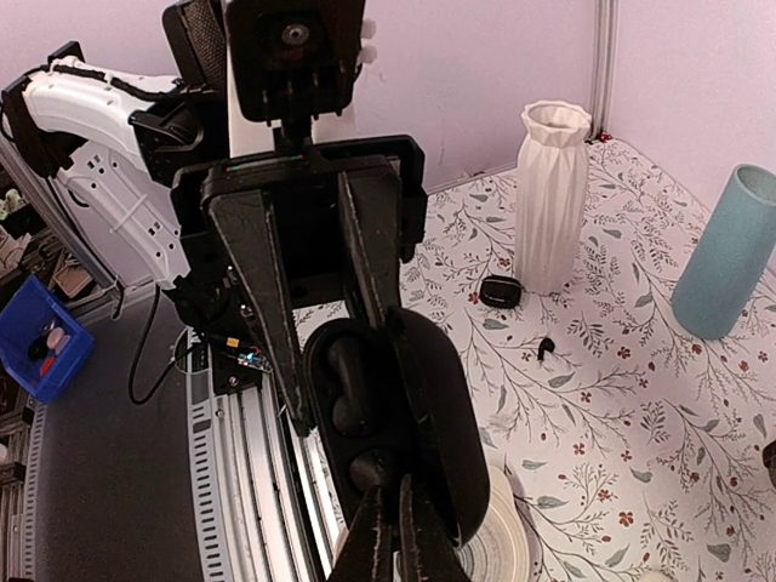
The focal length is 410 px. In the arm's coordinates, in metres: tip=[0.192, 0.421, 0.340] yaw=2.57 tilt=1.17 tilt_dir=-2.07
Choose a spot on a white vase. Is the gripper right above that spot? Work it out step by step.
White vase: pixel (553, 163)
Where the gripper would land: (456, 563)
Error right in the image ≈ 0.143 m
Error up in the image ≈ 0.311 m
Image right, in the arm's axes = (cos(yaw), sin(yaw)) = (cos(2.57), sin(2.57)) = (-0.841, 0.541)
Image up, in the arm's axes = (-sin(yaw), cos(yaw)) = (-0.541, -0.841)
Move = error right × image right + error up × image up = 0.143 × (-0.841, 0.541) + 0.311 × (-0.541, -0.841) = (-0.289, -0.184) m
Target = tip + move = (0.192, 0.421) + (-0.289, -0.184) = (-0.097, 0.237) m
Distance to move = √((-0.289)² + (-0.184)²) = 0.343 m
Lined up (within 0.02 m)? 0.343 ≥ 0.02, so no
